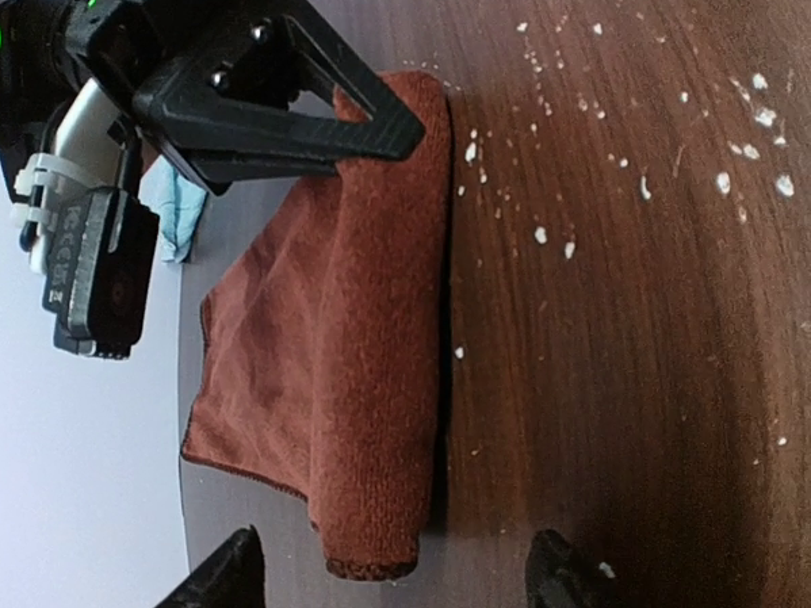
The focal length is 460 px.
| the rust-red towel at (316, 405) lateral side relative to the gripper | left |
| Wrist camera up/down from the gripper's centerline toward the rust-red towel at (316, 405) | up |
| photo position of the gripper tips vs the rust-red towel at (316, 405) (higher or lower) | lower |
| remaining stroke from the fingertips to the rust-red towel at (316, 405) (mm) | 44 |
